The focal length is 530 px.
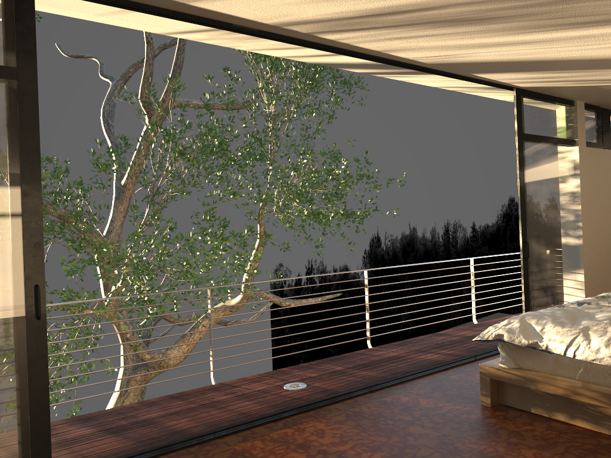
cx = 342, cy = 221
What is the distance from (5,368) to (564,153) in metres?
5.22

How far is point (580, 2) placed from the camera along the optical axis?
2.44 metres

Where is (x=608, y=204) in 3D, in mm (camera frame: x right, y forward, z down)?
(3080, 6095, -195)

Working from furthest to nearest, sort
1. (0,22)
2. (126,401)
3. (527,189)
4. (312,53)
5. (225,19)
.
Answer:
(126,401) → (527,189) → (312,53) → (225,19) → (0,22)

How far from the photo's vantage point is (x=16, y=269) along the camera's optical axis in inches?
98.9

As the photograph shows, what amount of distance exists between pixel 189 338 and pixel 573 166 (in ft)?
27.1

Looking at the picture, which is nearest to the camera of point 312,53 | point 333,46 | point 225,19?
point 225,19

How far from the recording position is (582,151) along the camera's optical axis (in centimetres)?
575

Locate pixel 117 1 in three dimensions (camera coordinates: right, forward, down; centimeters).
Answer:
(-121, 284, -118)

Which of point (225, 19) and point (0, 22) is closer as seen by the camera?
point (0, 22)

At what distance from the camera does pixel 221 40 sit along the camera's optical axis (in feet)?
12.5

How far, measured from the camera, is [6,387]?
8.12 ft

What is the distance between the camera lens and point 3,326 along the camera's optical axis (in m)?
2.47

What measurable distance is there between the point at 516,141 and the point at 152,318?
32.9ft

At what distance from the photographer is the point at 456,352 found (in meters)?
4.85

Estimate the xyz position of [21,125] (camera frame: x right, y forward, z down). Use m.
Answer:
(-1.54, 2.54, -0.46)

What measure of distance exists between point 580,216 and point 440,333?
198cm

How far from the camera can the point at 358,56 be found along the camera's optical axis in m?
3.95

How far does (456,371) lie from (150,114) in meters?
9.22

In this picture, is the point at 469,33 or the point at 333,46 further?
the point at 333,46

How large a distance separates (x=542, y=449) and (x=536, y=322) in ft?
2.63

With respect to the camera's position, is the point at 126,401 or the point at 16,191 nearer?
the point at 16,191

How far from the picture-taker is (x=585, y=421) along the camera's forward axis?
3026 mm
